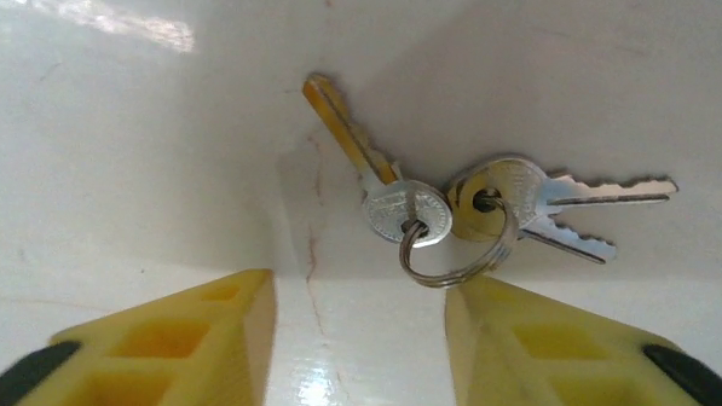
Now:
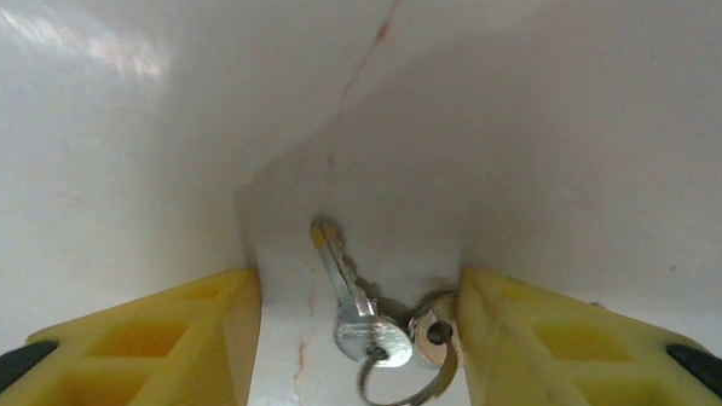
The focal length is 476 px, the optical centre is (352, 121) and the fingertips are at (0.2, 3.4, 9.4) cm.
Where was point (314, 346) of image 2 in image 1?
[327, 240]
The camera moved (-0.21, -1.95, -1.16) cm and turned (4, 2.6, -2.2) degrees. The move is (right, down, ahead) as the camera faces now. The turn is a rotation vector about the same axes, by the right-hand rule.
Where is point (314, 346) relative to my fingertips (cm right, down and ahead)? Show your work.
Same point in image 1: (327, 240)
Lens distortion: small
Corrected for the turn = (327, 240) rotated by (-4, -2.6, 2.2) degrees = (299, 275)
Disparity in y = 275 - 346 = -71 px
Pixels from centre = 275 - 121 = 154 px
Depth = (focal length * move down - pixels from centre * move ahead) / disparity = (476 * (-1.95) - 154 * (-1.16)) / (-71) = (-928.2 - (-178.64)) / (-71) = -749.56 / (-71) = 10.6 cm
Right of the camera = (x - centre x) * depth / focal length = (314 - 352) * 10.6 / 476 = -0.8 cm
Down from the camera = (y - centre y) * depth / focal length = (346 - 121) * 10.6 / 476 = 5.0 cm
From the fingertips = (right, down, depth) - fingertips = (-0.8, 5.0, 10.6) - (0.2, 3.4, 9.4) = (-1.0, 1.6, 1.2) cm
Would closing now pinch that exact spot? no
